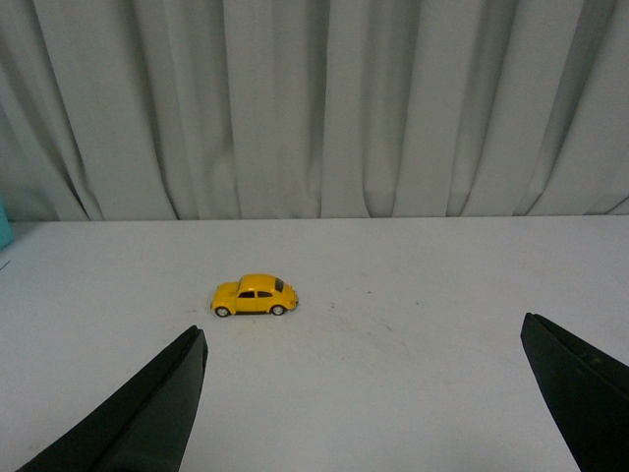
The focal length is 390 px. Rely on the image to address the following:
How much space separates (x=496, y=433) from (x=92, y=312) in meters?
0.482

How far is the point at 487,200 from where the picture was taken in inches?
25.29

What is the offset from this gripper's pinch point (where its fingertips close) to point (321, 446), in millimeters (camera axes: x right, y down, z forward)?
(-2, 158, 240)

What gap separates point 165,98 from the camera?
56.2 centimetres

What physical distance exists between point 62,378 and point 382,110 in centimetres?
52.4

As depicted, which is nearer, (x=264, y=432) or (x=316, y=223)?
(x=264, y=432)

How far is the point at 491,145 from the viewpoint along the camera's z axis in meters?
0.590

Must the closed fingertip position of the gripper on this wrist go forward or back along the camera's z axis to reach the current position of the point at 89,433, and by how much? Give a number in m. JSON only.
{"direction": "back", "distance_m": 0.034}

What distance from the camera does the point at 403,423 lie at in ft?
1.179

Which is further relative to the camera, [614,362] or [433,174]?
[433,174]

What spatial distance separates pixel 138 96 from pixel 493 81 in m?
0.506

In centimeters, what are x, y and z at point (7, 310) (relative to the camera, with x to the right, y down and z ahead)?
(-40.4, 9.1, 50.9)

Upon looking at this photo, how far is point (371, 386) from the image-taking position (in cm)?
39.4

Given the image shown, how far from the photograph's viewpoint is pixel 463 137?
60.0cm

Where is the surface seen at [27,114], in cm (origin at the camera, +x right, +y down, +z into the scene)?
(-40.9, -17.9, 55.0)

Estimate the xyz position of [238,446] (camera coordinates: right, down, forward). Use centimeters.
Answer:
(-6.7, 18.1, 34.0)

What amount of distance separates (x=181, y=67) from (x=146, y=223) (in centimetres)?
31.1

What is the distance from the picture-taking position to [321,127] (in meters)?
0.587

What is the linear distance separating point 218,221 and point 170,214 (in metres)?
0.085

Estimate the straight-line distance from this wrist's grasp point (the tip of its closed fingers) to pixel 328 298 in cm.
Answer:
42.4

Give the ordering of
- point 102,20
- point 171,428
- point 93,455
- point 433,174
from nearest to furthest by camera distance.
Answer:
point 93,455, point 171,428, point 102,20, point 433,174

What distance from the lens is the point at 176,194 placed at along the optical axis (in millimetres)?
645

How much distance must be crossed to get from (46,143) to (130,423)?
663mm

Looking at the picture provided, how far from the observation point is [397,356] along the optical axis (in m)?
0.429

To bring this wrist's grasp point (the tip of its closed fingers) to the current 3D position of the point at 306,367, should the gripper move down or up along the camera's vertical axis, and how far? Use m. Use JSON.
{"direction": "down", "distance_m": 0.113}

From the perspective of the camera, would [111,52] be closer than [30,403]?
No

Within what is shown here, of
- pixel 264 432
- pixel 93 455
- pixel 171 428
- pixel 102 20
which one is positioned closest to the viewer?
pixel 93 455
